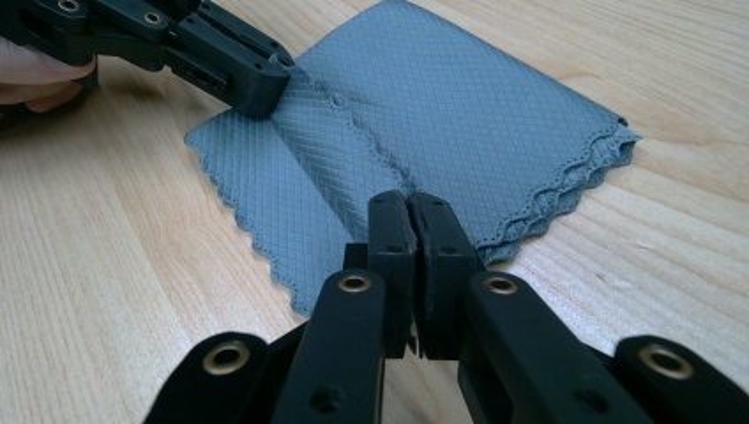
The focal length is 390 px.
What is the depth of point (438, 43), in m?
0.158
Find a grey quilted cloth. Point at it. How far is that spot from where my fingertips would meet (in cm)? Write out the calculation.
Where the fingertips would meet: at (404, 234), depth ~ 11.2 cm
Grey quilted cloth: at (414, 110), depth ~ 14.8 cm
Forward = object depth - fingertip depth = 14.8 - 11.2 = 3.6 cm
Right of the fingertips ~ 0.7 cm
Down from the fingertips ~ -4.6 cm
Total distance = sqrt(forward**2 + right**2 + down**2) = sqrt(3.6**2 + 0.7**2 + (-4.6)**2) = 5.9 cm
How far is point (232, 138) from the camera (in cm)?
15.5
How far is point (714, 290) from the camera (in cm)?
10.3
